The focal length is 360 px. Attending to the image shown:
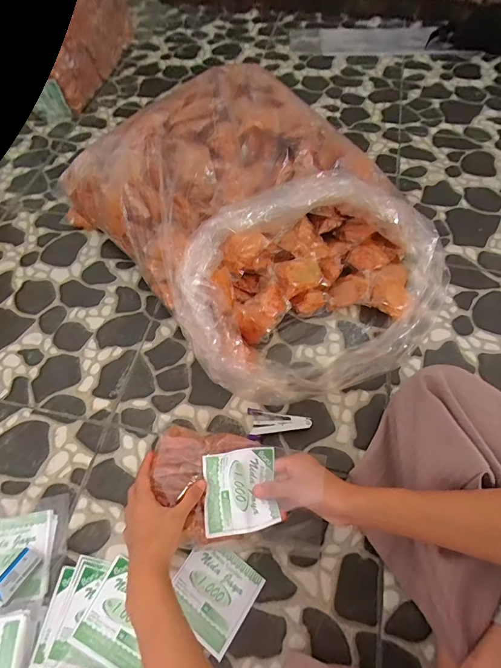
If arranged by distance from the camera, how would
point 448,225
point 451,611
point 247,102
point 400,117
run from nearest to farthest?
point 451,611 → point 247,102 → point 448,225 → point 400,117

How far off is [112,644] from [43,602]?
0.096 meters

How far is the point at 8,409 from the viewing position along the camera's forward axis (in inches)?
21.26

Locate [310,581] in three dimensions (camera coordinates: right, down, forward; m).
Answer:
(0.072, 0.297, 0.432)

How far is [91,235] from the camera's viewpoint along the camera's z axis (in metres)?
0.694

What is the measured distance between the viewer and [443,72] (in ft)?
2.720

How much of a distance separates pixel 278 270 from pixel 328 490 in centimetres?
33.4

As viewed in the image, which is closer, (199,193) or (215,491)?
(215,491)

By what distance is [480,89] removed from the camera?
80.4 centimetres

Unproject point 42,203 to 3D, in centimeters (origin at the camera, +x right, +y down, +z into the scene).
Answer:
(-42.6, -26.8, 73.4)

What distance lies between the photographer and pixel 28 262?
2.171 ft

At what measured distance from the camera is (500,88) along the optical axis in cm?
79.1

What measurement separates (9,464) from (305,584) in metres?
0.423

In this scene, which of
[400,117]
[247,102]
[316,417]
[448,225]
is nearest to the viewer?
[316,417]

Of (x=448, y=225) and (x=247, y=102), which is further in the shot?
(x=448, y=225)

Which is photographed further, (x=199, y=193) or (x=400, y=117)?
(x=400, y=117)

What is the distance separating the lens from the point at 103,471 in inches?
19.69

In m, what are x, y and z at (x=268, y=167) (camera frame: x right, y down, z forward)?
(0.030, -0.278, 0.600)

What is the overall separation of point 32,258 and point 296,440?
0.573 m

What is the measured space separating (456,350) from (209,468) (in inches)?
16.37

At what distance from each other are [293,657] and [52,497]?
0.345 m

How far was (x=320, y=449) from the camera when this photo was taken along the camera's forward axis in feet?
1.656

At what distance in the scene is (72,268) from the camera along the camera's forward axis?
2.182 ft
